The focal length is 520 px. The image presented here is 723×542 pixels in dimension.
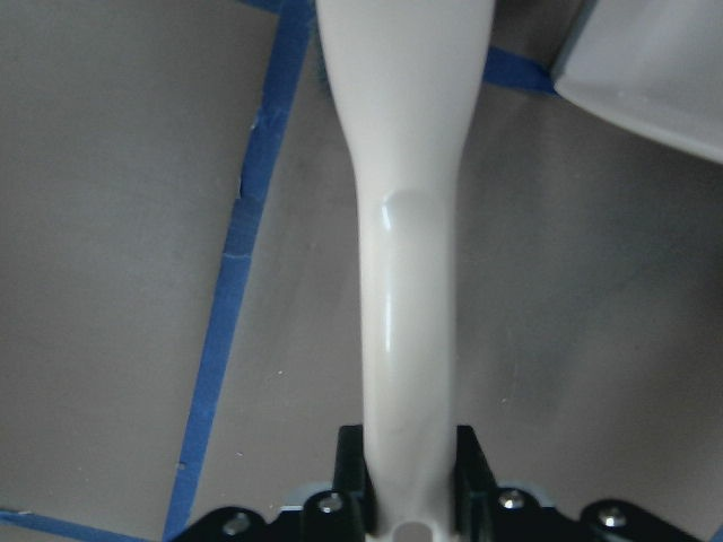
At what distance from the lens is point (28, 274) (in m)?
0.189

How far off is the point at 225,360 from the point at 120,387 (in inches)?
1.78

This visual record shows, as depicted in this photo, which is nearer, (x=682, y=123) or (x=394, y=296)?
(x=394, y=296)

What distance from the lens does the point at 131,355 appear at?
0.661 feet

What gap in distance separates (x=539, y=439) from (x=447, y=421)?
9.8 centimetres

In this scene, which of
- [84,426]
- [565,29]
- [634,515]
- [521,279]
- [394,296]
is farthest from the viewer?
[84,426]

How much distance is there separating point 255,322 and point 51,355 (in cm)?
8.2

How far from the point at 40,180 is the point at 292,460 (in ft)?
0.466

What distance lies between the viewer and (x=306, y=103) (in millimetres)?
164

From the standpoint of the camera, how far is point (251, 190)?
175 mm

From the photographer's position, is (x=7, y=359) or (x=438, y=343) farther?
(x=7, y=359)

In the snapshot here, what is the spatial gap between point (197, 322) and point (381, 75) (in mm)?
118

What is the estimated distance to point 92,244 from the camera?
0.184 metres

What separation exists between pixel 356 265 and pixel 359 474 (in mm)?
76

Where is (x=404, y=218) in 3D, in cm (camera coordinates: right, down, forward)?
(1.0, -1.3, 12.7)

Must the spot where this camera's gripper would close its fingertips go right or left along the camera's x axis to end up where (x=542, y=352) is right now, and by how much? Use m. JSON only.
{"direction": "right", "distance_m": 0.055}

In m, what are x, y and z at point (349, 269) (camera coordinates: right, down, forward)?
(-0.005, -0.001, 0.186)

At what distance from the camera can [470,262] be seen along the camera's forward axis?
184 mm

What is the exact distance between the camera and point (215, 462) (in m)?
0.221

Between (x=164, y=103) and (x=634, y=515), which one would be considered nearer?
(x=634, y=515)

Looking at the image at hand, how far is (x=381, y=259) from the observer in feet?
0.423

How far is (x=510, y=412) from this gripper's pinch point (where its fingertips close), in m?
0.066

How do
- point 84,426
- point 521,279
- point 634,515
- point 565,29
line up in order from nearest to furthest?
point 634,515 < point 565,29 < point 521,279 < point 84,426

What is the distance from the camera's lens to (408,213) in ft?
0.416

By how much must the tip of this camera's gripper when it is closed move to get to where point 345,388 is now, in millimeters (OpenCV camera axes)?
(-20, -12, 45)

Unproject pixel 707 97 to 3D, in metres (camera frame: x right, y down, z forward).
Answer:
(0.105, -0.054, 0.160)

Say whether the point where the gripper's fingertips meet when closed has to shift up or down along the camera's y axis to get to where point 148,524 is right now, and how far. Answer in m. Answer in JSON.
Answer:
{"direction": "down", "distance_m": 0.056}
